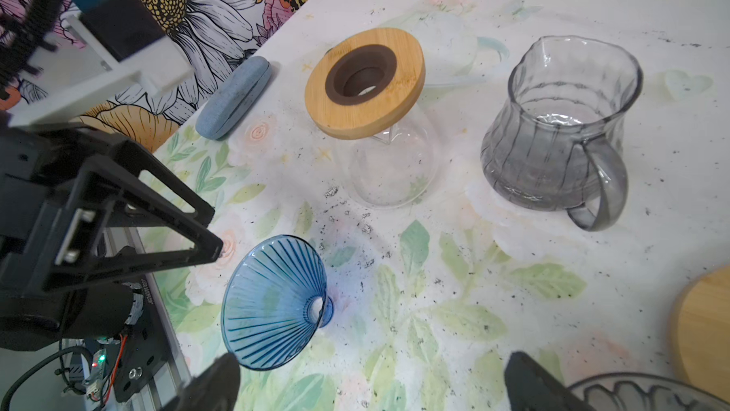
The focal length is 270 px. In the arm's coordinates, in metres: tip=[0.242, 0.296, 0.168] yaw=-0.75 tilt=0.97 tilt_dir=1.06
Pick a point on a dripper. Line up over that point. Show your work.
Dripper: at (274, 302)
Going straight down, the gripper lands at: (432, 361)
Gap right in the image ≈ -0.131 m
Gap up in the image ≈ 0.045 m
Image right, in the arm's axes = (cos(yaw), sin(yaw)) = (cos(-0.75), sin(-0.75)) = (0.732, -0.682)
Image up, in the arm's axes = (-sin(yaw), cos(yaw)) = (0.682, 0.732)
Move = gap right × image right + gap up × image up = -0.131 × (0.732, -0.682) + 0.045 × (0.682, 0.732) = (-0.065, 0.122) m
New position = tip + move = (0.242, 0.296) + (-0.065, 0.122) = (0.177, 0.418) m
Distance to move = √((-0.065)² + 0.122²) = 0.138 m
Lined up already (within 0.02 m)? 0.138 ≥ 0.02, so no
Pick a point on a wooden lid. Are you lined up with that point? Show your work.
Wooden lid: at (365, 81)
Going straight down, the gripper lands at: (432, 361)
Gap right in the image ≈ -0.021 m
Gap up in the image ≈ 0.197 m
Image right, in the arm's axes = (cos(yaw), sin(yaw)) = (cos(-0.75), sin(-0.75)) = (0.732, -0.682)
Image up, in the arm's axes = (-sin(yaw), cos(yaw)) = (0.682, 0.732)
Move = gap right × image right + gap up × image up = -0.021 × (0.732, -0.682) + 0.197 × (0.682, 0.732) = (0.119, 0.159) m
New position = tip + move = (0.242, 0.296) + (0.119, 0.159) = (0.361, 0.455) m
Distance to move = √(0.119² + 0.159²) = 0.199 m
Lined up (within 0.02 m)? 0.199 ≥ 0.02, so no
